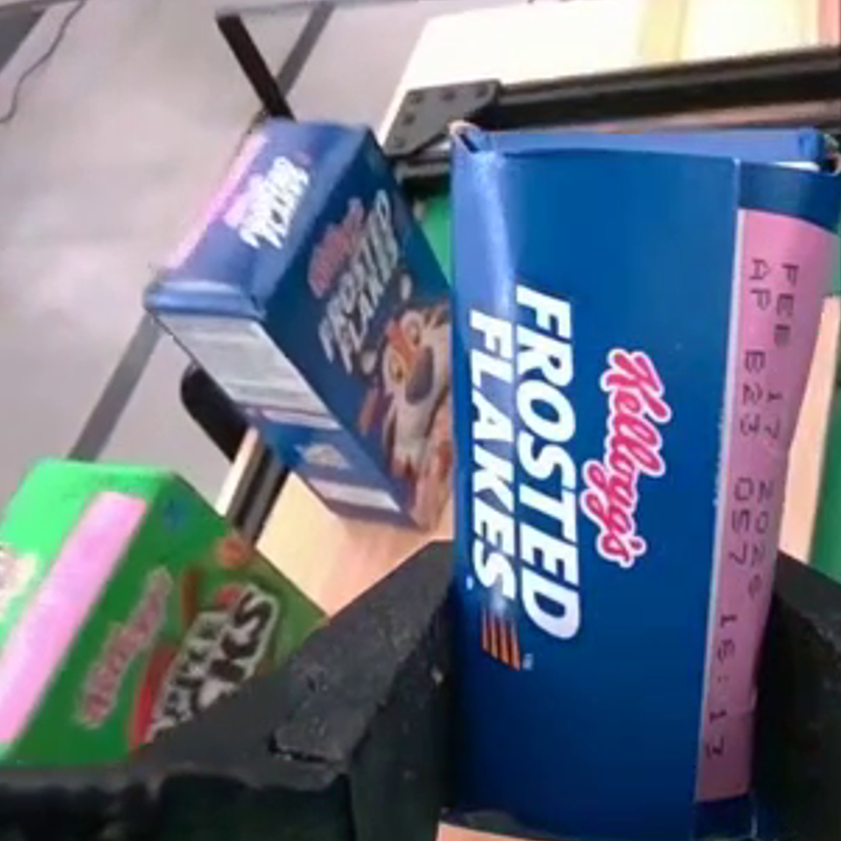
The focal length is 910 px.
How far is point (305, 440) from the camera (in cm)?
28.3
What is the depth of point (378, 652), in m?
0.07
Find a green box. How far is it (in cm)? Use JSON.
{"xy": [121, 610], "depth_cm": 19.5}
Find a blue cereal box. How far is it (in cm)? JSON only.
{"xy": [300, 291], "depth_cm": 24.1}
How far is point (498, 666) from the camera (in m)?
0.09
